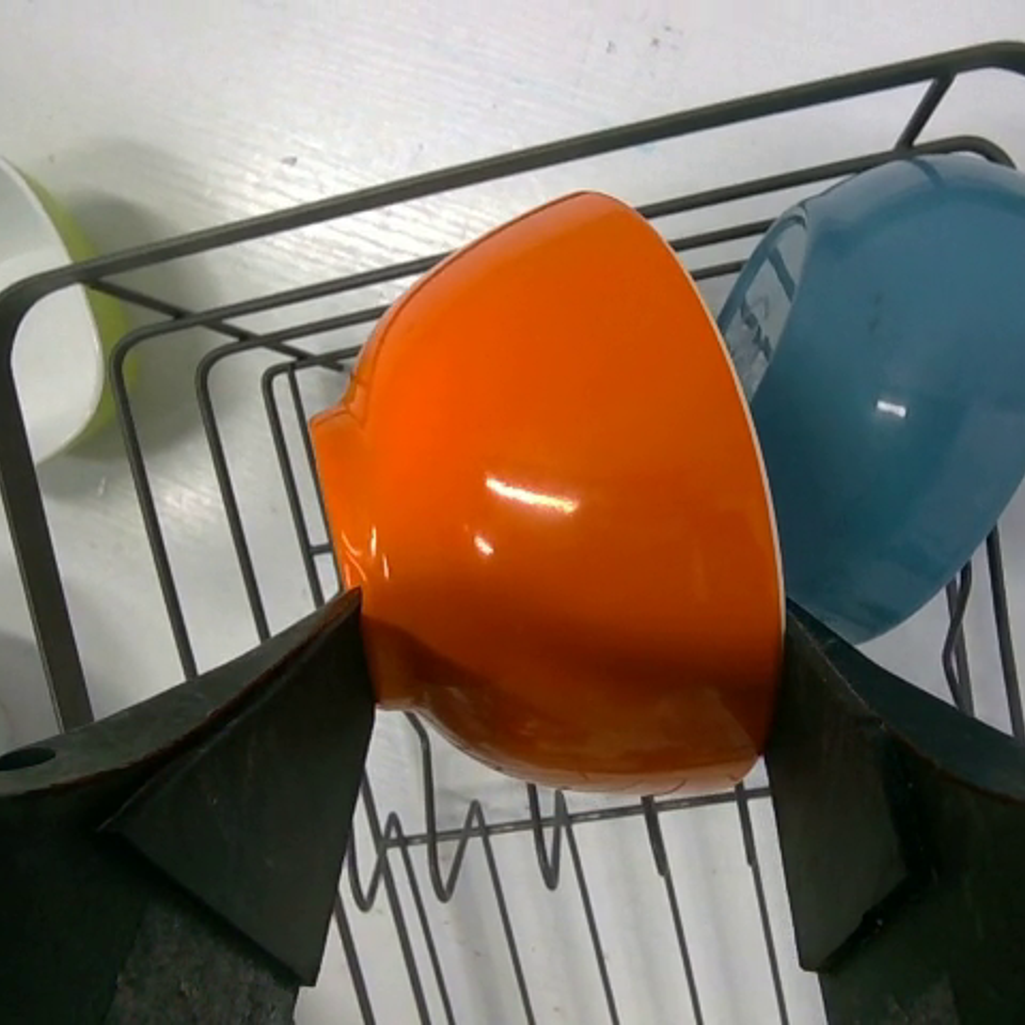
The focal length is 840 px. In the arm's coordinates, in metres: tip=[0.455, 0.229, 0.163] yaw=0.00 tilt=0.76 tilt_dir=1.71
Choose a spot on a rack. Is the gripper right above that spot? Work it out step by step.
Rack: pixel (304, 351)
Where the gripper would land: (568, 612)
Offset right in the picture: about -0.118 m
Offset up in the picture: about 0.055 m
Picture right, in the arm's axes = (cos(yaw), sin(yaw)) = (cos(0.00), sin(0.00)) = (1.000, 0.000)
Picture up, in the arm's axes = (-sin(yaw), cos(yaw)) = (0.000, 1.000)
Move = offset right * picture right + offset up * picture up = -0.118 * (1.000, 0.000) + 0.055 * (0.000, 1.000) = (-0.118, 0.055) m
Goal = tip + move = (0.455, 0.229) + (-0.118, 0.055) = (0.337, 0.284) m
Distance to move = sqrt((-0.118)^2 + 0.055^2) = 0.130 m
Lined up (within 0.02 m)? 0.130 >= 0.02, so no
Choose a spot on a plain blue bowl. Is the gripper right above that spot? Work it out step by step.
Plain blue bowl: pixel (902, 314)
Where the gripper would land: (568, 612)
Offset right in the picture: about 0.059 m
Offset up in the picture: about 0.052 m
Picture right, in the arm's axes = (cos(yaw), sin(yaw)) = (cos(0.00), sin(0.00)) = (1.000, 0.000)
Picture up, in the arm's axes = (-sin(yaw), cos(yaw)) = (0.000, 1.000)
Move = offset right * picture right + offset up * picture up = 0.059 * (1.000, 0.000) + 0.052 * (0.000, 1.000) = (0.059, 0.052) m
Goal = tip + move = (0.455, 0.229) + (0.059, 0.052) = (0.514, 0.281) m
Distance to move = sqrt(0.059^2 + 0.052^2) = 0.079 m
Lined up (within 0.02 m)? 0.079 >= 0.02, so no
